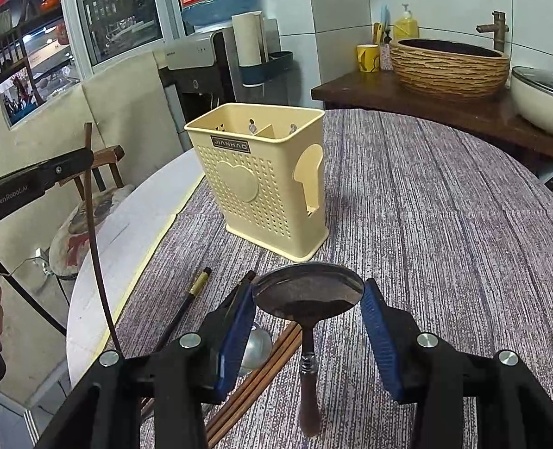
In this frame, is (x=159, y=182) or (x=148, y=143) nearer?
(x=159, y=182)

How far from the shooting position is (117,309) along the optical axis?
0.313 metres

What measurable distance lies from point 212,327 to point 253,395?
171 mm

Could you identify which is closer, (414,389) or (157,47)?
(414,389)

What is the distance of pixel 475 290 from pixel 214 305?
0.279 metres

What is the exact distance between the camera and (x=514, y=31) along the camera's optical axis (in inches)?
21.30

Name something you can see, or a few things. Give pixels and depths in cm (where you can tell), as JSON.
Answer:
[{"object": "long chopstick", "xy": [92, 233]}, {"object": "metal spoon", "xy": [309, 297], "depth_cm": 11.1}, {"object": "holder", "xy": [261, 189], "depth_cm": 27.3}, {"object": "gold band", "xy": [194, 293]}]

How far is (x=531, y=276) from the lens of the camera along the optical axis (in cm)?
22.2

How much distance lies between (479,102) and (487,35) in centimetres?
39.1

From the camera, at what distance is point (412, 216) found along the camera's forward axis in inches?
13.12

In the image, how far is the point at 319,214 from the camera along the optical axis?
31.1 cm

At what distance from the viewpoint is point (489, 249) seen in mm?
266

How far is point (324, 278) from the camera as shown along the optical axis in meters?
0.107

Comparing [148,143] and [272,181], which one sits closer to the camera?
[272,181]

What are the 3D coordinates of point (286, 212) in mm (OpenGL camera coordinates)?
(10, 12, -274)

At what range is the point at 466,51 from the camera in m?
0.662

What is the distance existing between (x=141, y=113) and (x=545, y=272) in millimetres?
1181

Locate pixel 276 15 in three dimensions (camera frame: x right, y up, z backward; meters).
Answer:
(-0.022, 0.715, -0.787)
